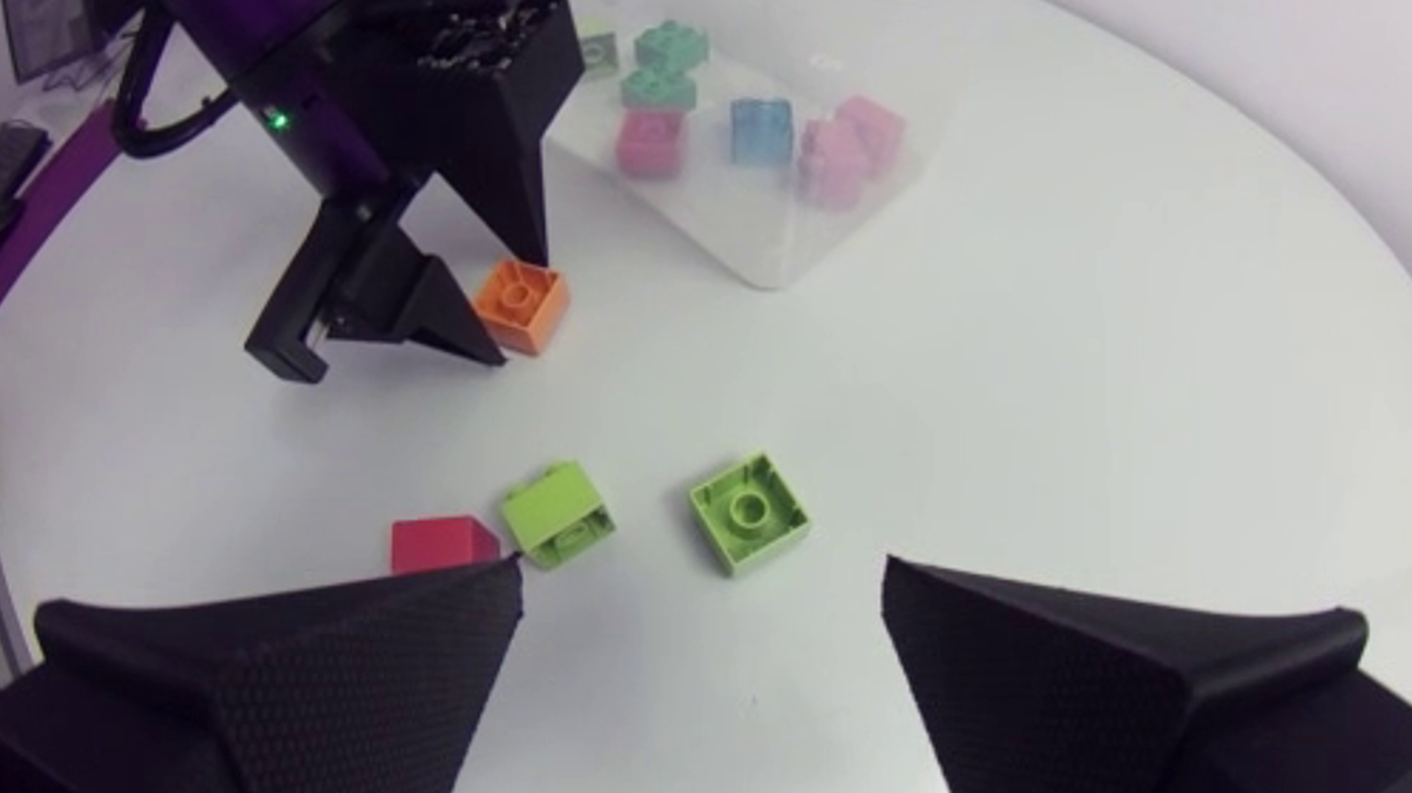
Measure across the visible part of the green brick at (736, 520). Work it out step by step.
True span ≈ 3.3 cm
Opposite edges: (707, 538), (788, 491)
Span in the image = √((788 - 707)² + (538 - 491)²) = 94 px
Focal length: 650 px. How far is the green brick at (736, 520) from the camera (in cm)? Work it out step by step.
Distance from the camera = focal length · true span / span in the image = 650 · 3.3 / 94 = 22.8 cm
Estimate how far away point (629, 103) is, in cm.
25.4
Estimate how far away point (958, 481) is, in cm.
24.3
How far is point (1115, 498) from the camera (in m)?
0.24
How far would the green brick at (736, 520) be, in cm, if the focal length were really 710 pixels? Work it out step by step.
Distance from the camera = focal length · true span / span in the image = 710 · 3.3 / 94 = 24.9 cm
